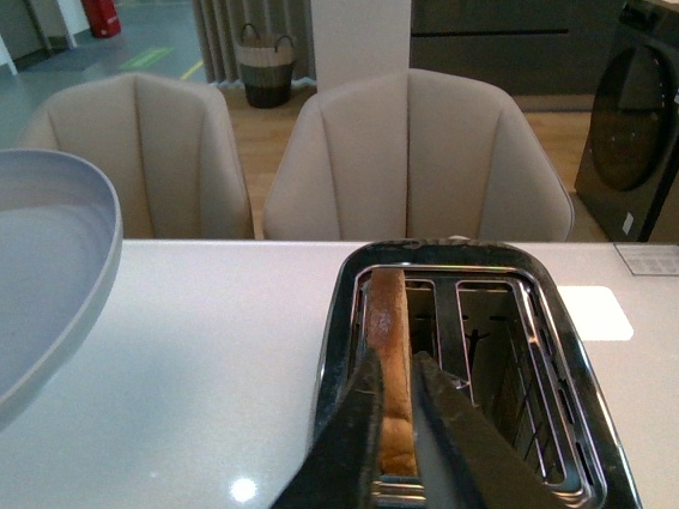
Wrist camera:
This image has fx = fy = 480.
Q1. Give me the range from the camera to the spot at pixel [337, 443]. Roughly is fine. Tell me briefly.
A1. It's about 7 centimeters away.

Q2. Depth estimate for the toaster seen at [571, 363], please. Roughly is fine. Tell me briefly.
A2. Maybe 26 centimeters.

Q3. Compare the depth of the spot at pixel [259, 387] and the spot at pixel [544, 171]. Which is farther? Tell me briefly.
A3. The spot at pixel [544, 171] is farther.

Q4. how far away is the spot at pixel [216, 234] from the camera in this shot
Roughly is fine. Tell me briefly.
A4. Depth: 85 centimeters.

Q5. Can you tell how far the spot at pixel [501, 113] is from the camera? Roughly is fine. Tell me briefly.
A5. Looks like 79 centimeters.

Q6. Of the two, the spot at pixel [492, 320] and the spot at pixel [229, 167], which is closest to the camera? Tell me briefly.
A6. the spot at pixel [492, 320]

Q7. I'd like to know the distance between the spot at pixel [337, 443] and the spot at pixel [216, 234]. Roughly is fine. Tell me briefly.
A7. They're about 81 centimeters apart.

